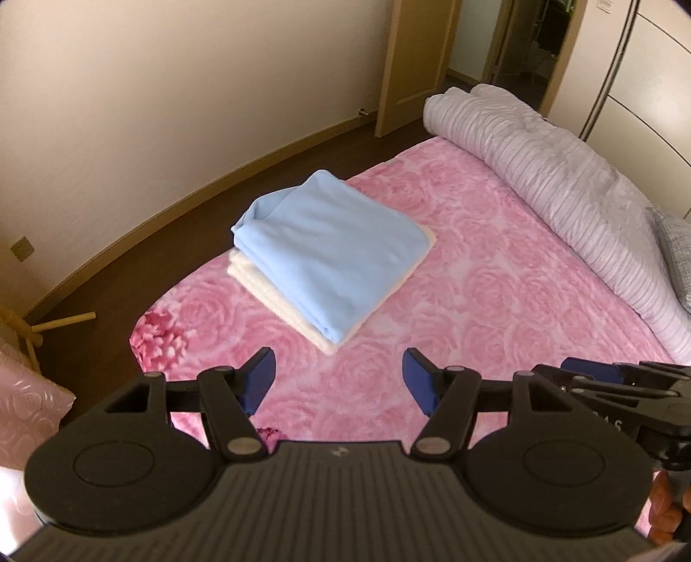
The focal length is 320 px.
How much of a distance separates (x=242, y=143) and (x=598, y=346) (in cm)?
155.9

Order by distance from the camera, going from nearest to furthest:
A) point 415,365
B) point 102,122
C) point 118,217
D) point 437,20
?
point 415,365 < point 102,122 < point 118,217 < point 437,20

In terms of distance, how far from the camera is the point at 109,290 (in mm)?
1144

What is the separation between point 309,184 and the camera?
56.4cm

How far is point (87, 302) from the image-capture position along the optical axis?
3.601ft

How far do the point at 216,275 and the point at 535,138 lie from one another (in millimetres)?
912

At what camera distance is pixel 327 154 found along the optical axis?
5.611ft

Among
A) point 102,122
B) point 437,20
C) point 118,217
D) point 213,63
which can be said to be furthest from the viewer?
point 437,20

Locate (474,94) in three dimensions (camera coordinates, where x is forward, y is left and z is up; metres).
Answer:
(0.939, -0.484, 0.658)

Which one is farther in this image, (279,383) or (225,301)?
(225,301)

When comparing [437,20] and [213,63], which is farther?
[437,20]

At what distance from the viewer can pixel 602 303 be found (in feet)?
1.93

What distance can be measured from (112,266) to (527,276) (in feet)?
5.10

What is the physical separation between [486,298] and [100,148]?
1314 millimetres

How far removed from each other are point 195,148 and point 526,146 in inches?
49.28

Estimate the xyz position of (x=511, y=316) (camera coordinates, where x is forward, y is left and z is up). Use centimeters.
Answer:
(58.5, -35.0, -7.5)

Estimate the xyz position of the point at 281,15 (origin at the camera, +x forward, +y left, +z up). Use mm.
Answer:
(986, 233, 1085)

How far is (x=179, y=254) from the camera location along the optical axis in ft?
4.18

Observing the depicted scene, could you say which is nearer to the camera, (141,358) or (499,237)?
(141,358)

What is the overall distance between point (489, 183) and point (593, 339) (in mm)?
492

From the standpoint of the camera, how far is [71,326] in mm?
1029

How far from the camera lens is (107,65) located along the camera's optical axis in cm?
68.2

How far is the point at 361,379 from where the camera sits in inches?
19.33
